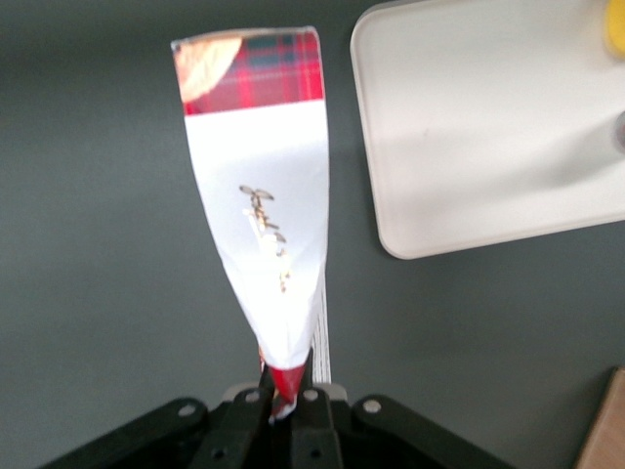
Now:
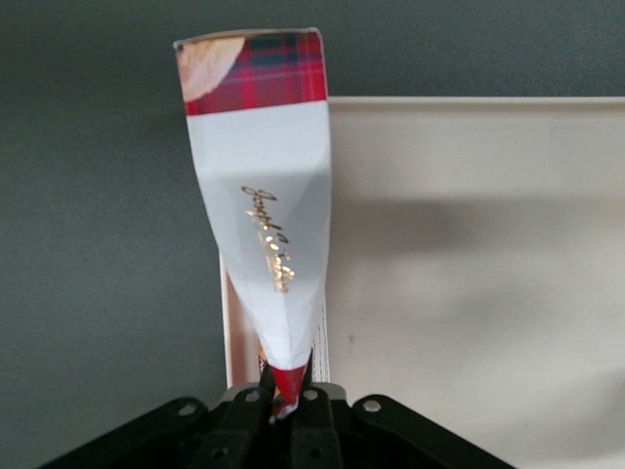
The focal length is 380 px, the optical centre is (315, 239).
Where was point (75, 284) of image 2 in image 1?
hidden
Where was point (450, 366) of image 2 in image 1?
[483, 138]
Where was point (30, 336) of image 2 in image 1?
hidden
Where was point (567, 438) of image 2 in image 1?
[555, 172]
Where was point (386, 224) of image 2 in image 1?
[438, 63]
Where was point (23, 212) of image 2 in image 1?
hidden
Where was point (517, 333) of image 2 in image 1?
[519, 114]
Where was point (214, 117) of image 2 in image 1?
moved
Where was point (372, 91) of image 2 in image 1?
out of view
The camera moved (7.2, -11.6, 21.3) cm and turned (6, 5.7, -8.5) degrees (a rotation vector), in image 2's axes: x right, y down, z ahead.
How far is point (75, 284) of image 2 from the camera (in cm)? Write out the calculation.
Match in image 1: hidden, so can't triangulate
Estimated depth ≈ 20.3 cm
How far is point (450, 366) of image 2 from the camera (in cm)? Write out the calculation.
Match in image 1: (483, 138)
Lens distortion: small
With the camera's turn undone = (483, 138) rotated by (-6, -5.7, 8.5) degrees = (446, 204)
Disparity in y = 204 - 366 = -162 px
Pixels from centre = 204 - 239 = -35 px
Depth = (focal length · move down - pixels from centre · move ahead) / disparity = (380 · (-11.6) - (-35) · 21.3) / (-162) = (-4408 - (-745.5)) / (-162) = -3662.5 / (-162) = 22.6 cm
